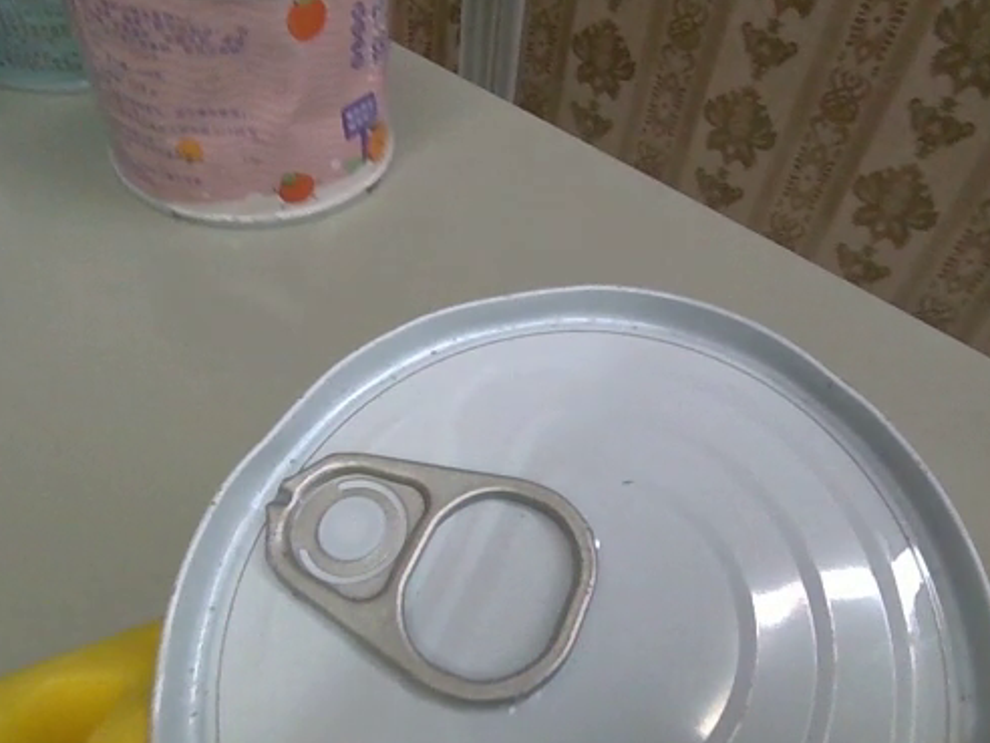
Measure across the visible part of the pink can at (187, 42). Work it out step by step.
Actual size: about 6.8 cm
Edge pixels: (78, 44), (388, 41)
Size in pixels = sqrt((388 - 78)^2 + (44 - 41)^2) = 310 px
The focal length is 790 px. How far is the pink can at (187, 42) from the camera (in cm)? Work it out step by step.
Depth = focal length * actual size / size in pixels = 790 * 6.8 / 310 = 17.3 cm
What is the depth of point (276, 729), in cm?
6.5
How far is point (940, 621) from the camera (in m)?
0.07
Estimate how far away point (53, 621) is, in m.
0.13
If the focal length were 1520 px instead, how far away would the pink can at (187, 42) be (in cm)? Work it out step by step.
Depth = focal length * actual size / size in pixels = 1520 * 6.8 / 310 = 33.3 cm
